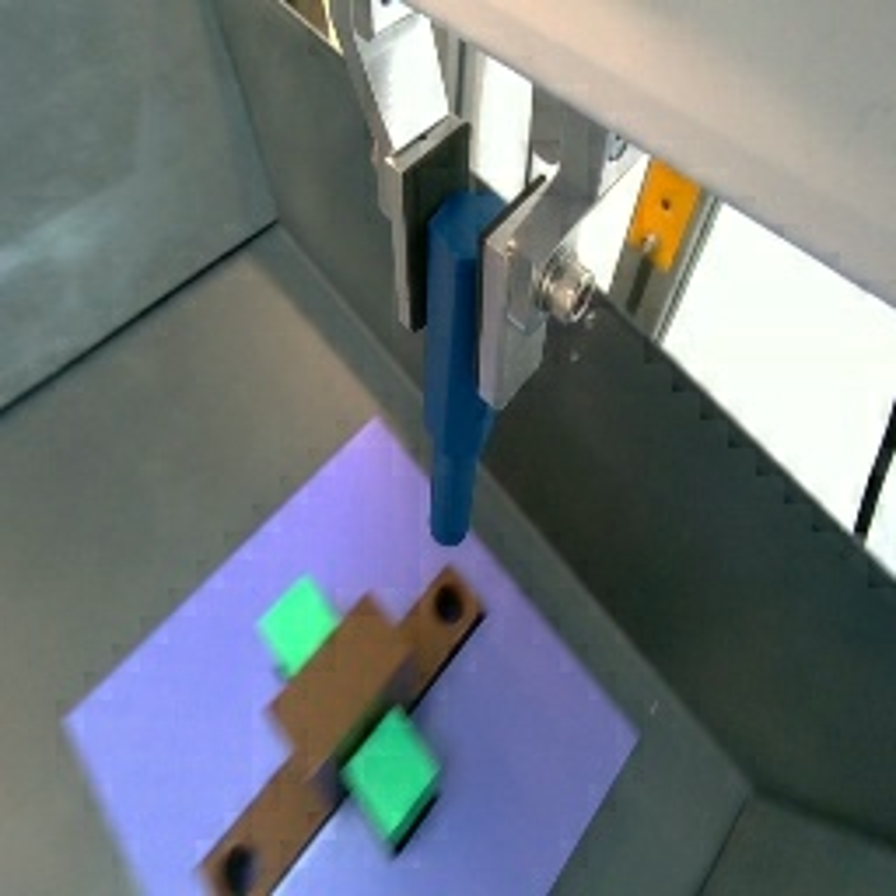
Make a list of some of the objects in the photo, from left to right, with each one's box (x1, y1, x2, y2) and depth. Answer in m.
purple square board: [63, 420, 637, 896]; 0.299 m
brown block with holes: [203, 760, 340, 896]; 0.277 m
green cube: [259, 578, 340, 679]; 0.275 m
brown block with holes: [270, 595, 416, 802]; 0.241 m
green cube: [343, 710, 441, 850]; 0.247 m
brown block with holes: [399, 567, 483, 704]; 0.339 m

